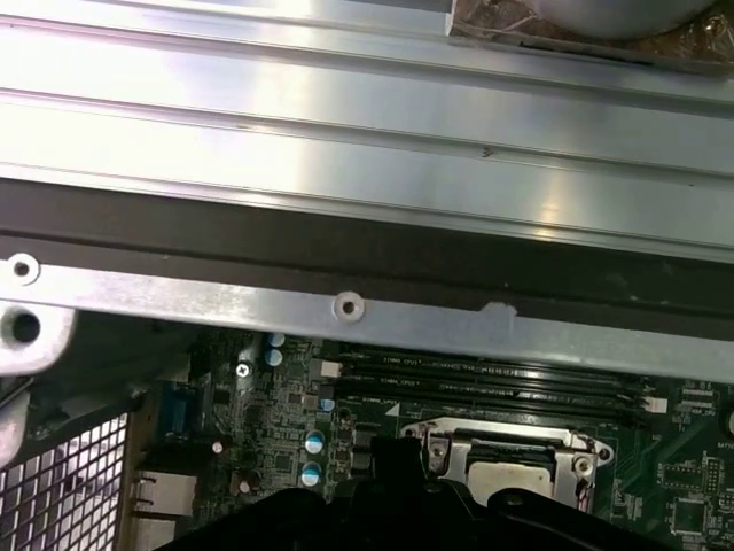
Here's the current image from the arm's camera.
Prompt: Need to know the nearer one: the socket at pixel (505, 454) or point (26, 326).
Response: point (26, 326)

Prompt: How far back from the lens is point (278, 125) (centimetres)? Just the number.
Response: 24.4

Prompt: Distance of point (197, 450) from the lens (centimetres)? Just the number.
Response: 20.6

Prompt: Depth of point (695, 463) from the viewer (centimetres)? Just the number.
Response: 21.8

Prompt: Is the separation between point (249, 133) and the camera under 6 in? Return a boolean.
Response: False

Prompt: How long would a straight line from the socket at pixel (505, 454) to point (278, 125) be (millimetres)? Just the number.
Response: 202

